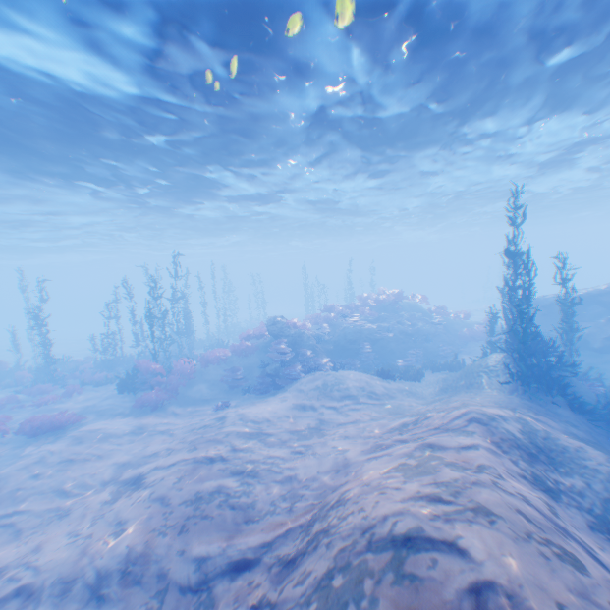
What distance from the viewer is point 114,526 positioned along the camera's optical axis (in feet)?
22.2

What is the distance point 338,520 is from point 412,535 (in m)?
1.37

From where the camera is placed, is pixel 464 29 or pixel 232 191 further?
pixel 232 191

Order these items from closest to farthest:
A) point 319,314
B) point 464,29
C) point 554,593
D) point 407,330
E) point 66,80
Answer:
point 554,593 < point 464,29 < point 66,80 < point 407,330 < point 319,314

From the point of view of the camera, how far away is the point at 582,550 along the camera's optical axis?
154 inches

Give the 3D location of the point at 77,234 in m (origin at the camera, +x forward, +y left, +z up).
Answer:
(34.64, 25.01, 7.75)

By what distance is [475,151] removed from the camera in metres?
18.5

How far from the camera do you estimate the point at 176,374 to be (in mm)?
17469

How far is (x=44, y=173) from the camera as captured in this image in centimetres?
1722

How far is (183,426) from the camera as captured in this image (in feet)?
41.8

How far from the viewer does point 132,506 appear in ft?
24.0

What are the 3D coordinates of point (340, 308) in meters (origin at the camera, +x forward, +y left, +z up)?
(25.04, -2.82, -0.33)

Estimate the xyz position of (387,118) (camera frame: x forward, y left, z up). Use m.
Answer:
(13.85, -3.61, 8.16)

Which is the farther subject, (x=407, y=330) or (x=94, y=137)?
(x=407, y=330)

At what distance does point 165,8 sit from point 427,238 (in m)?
64.2

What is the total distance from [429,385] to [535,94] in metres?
13.1

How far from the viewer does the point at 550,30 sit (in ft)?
30.6

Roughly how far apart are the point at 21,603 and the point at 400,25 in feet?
50.0

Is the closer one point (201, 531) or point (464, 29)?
point (201, 531)

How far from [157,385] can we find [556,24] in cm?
2076

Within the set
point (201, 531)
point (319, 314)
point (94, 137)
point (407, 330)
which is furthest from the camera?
point (319, 314)

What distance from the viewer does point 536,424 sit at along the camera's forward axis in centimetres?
748

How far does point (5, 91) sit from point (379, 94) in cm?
1273
